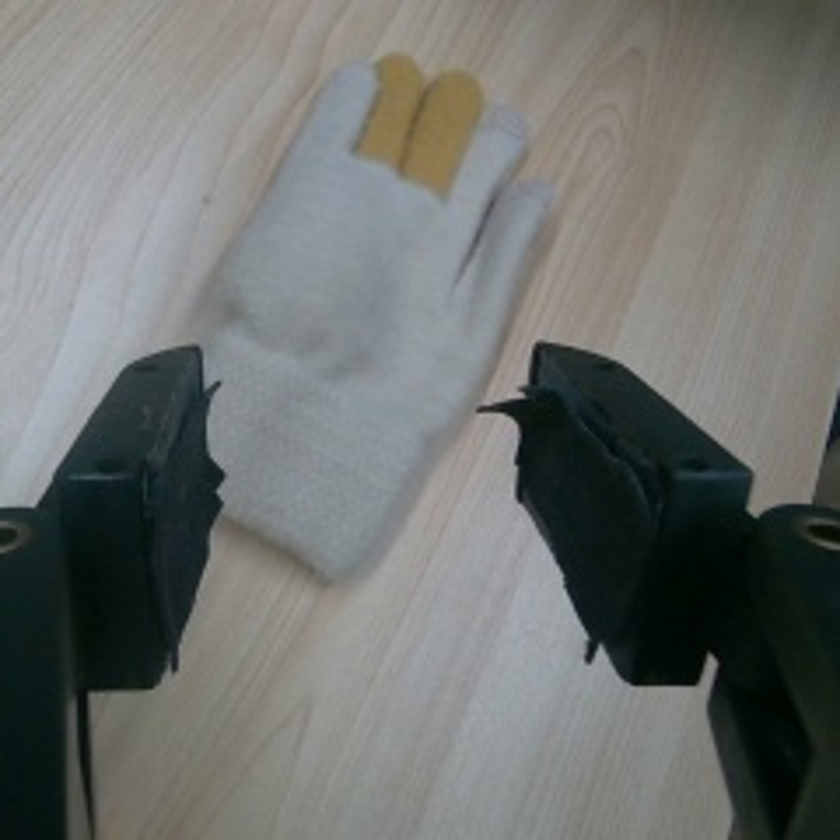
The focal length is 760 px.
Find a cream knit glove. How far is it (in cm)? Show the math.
Pixel: (369, 278)
Edges: (244, 236), (485, 378)
Apparent span = sqrt((485 - 244)^2 + (378 - 236)^2) = 280 px
Physical span: about 9.1 cm
Depth = focal length * physical span / apparent span = 760 * 9.1 / 280 = 24.7 cm
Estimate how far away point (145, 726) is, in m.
0.21
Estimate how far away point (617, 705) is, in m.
0.23
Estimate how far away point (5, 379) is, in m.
0.24
